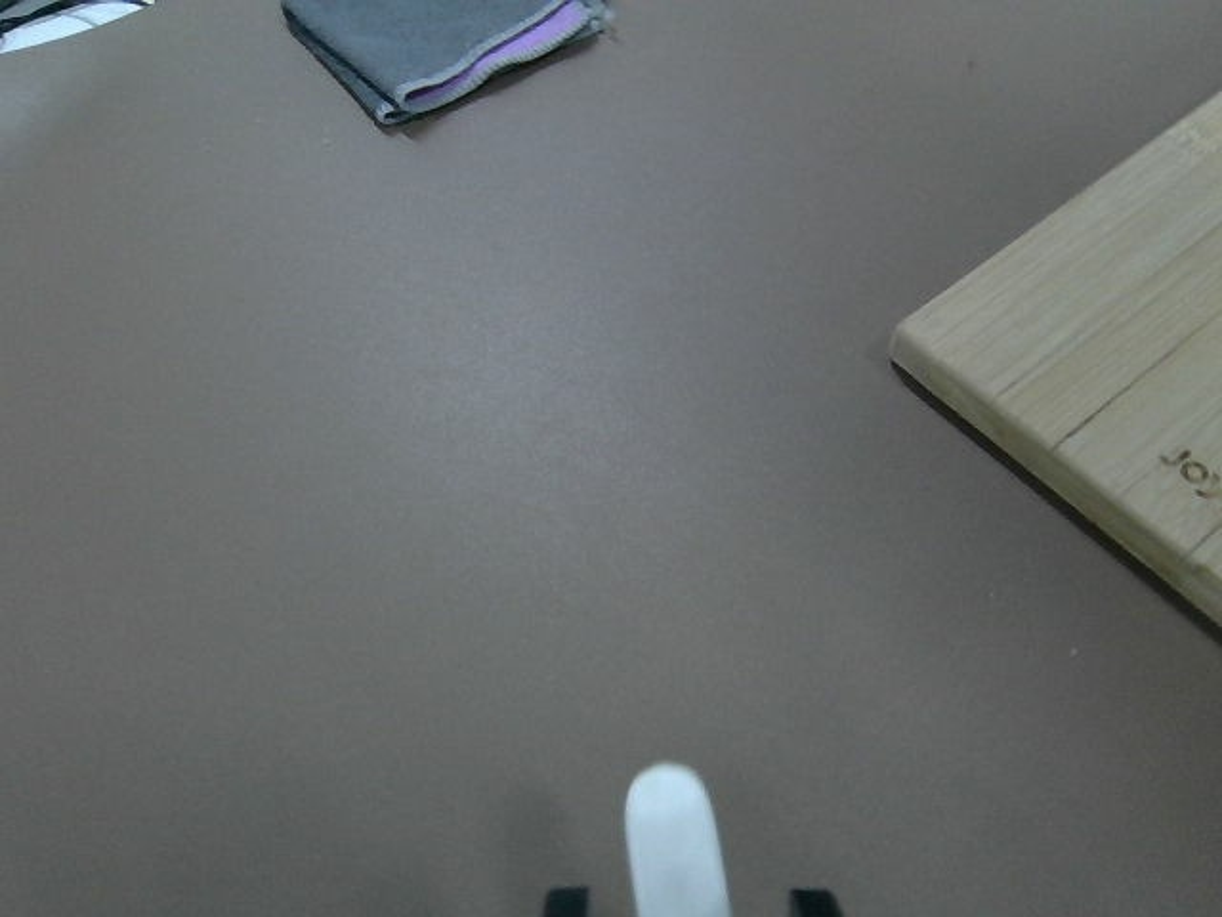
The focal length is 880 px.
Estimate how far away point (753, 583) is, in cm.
26.7
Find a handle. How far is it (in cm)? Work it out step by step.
Pixel: (673, 841)
Endpoints: (627, 851), (719, 836)
Size in pixels = √((719 − 627)² + (851 − 836)²) = 93 px
Real size ≈ 2.4 cm
Depth = focal length × real size ÷ size in pixels = 880 × 2.4 ÷ 93 = 22.7 cm
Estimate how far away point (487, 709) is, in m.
0.26
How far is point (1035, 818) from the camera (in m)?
0.23
